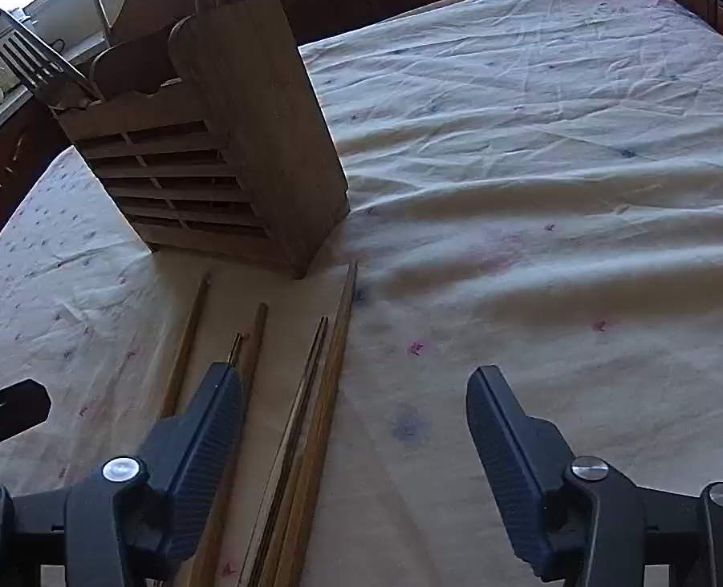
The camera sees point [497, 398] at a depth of 4 inches.
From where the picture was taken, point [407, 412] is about 7 inches away.
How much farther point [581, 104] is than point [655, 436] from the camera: 5 inches.
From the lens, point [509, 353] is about 7 inches away.
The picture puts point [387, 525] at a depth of 6 inches.
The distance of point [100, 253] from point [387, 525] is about 12 inches.
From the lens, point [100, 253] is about 14 inches away.
